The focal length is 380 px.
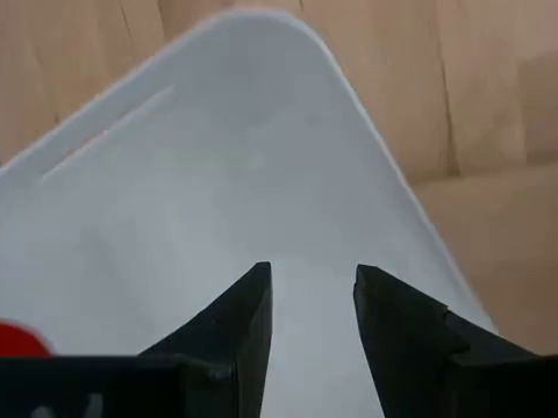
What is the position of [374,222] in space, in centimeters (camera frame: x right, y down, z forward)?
(6.1, 0.9, 23.9)

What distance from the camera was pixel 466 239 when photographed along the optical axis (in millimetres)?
226

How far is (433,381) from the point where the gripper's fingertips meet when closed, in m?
0.049

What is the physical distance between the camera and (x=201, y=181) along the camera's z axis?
0.253 meters

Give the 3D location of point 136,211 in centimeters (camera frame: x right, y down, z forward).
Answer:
(-9.7, 0.2, 25.9)

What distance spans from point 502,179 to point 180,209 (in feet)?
0.662

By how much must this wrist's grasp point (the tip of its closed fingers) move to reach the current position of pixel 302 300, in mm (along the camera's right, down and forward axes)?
(4, 40, 137)

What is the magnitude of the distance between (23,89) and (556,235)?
0.374m

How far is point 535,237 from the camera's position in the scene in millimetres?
223

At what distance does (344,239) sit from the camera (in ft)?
0.795

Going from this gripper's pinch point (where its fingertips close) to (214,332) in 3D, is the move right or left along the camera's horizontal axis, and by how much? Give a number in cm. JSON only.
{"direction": "left", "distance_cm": 2.2}

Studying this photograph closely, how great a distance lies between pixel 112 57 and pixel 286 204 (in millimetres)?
166

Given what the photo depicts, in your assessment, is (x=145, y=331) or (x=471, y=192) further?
(x=145, y=331)

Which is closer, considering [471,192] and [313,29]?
[471,192]

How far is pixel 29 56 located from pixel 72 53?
1.31 inches

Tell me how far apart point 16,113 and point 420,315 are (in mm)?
320

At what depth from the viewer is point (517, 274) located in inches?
8.91

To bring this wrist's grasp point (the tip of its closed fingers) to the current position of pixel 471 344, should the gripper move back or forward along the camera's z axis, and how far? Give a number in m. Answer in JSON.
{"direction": "back", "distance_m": 0.048}

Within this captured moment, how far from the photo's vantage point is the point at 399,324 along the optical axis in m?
0.076

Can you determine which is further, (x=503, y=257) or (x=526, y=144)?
(x=526, y=144)

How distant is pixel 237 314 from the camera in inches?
2.86

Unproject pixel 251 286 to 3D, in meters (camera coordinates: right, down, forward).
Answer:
(-0.006, 0.018, 0.088)

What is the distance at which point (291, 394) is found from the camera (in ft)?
0.813

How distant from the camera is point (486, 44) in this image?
24.9 centimetres

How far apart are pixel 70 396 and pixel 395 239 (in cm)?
22.1
